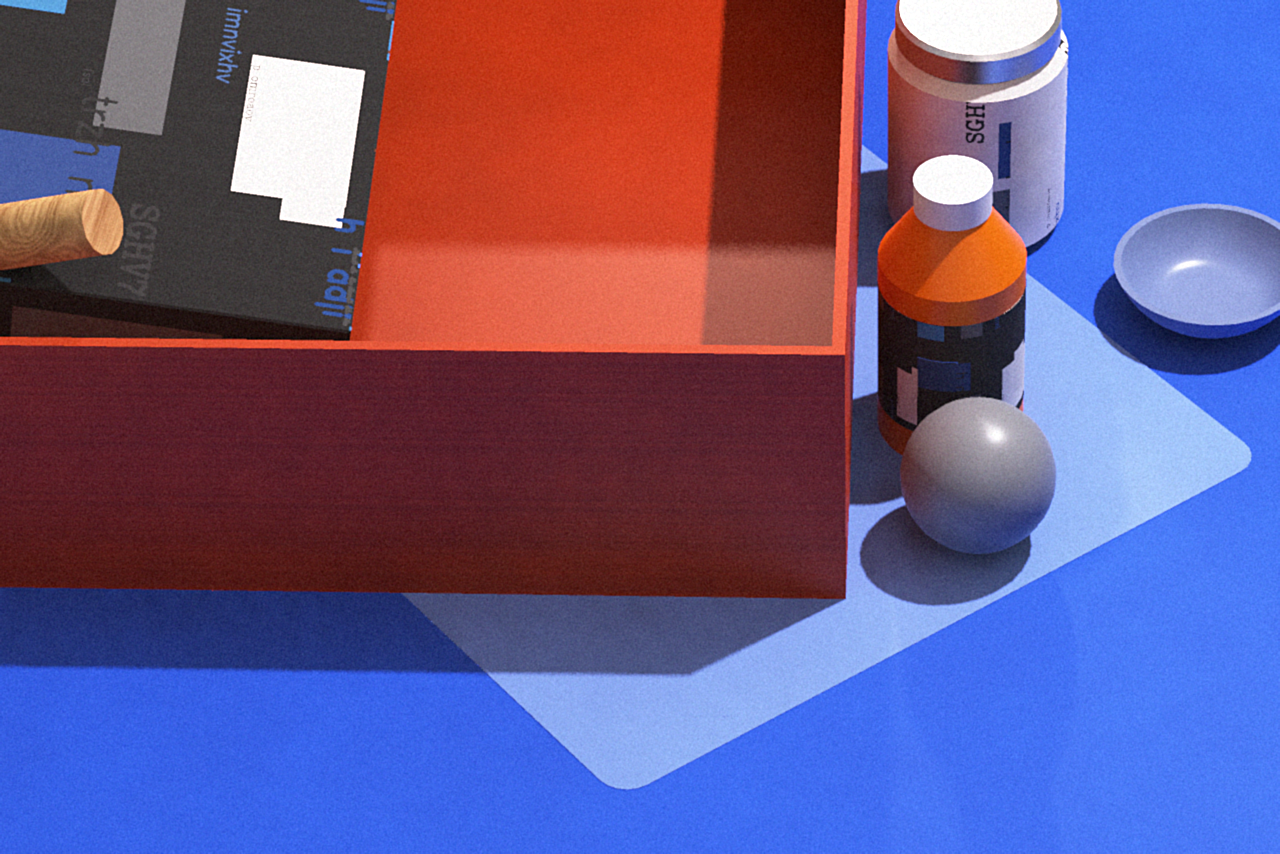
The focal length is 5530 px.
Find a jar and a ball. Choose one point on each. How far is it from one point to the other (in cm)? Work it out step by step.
Jar: pixel (981, 102), depth ≈ 218.8 cm
Ball: pixel (978, 475), depth ≈ 207.0 cm
Offset across the image ≈ 14.7 cm
Depth offset = 218.8 - 207.0 = 11.8 cm
Total distance = √(offset across the image² + depth offset²) = √(14.7² + 11.8²) = 18.9 cm
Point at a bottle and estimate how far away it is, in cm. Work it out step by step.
Pixel: (948, 300)
Edge pixels: (952, 156), (952, 401)
Apparent size = 401 - 156 = 245 px
Physical size ≈ 9.6 cm
Depth = focal length × physical size / apparent size = 5530 × 9.6 / 245 = 216.7 cm
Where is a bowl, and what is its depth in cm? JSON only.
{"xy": [1203, 269], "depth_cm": 223.2}
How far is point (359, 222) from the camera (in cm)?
212.1
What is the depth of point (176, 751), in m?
2.039
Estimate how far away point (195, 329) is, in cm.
208.4
